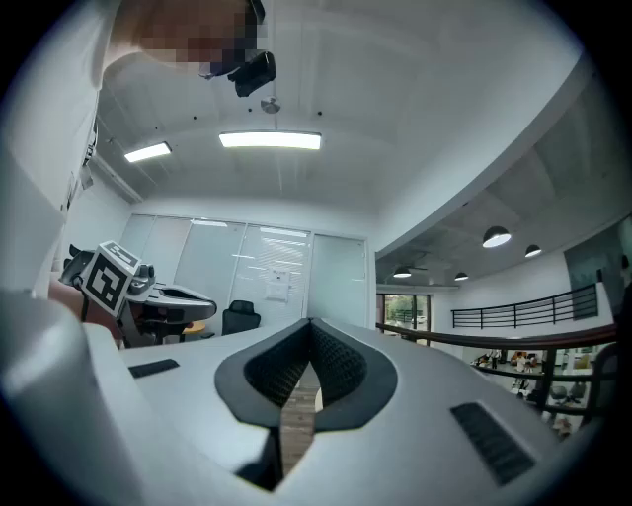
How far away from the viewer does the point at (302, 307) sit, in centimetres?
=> 202.6 centimetres
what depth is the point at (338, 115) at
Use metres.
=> 1.672 metres
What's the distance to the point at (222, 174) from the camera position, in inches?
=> 104.5 inches
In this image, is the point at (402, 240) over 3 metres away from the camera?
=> no
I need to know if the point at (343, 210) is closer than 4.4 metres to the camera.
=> yes
